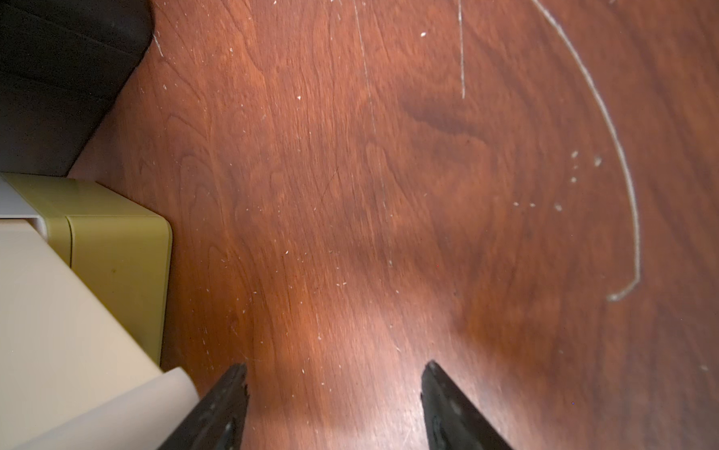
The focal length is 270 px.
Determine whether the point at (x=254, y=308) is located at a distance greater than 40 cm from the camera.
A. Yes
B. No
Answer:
B. No
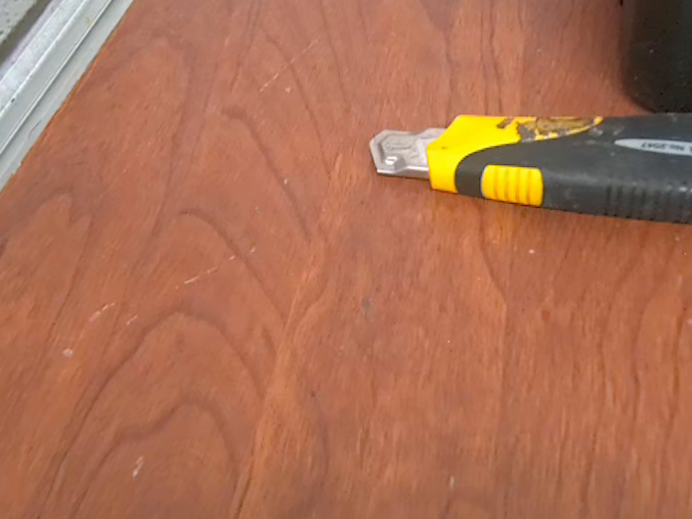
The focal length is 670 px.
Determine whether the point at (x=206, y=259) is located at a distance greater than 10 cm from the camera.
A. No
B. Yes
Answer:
B. Yes
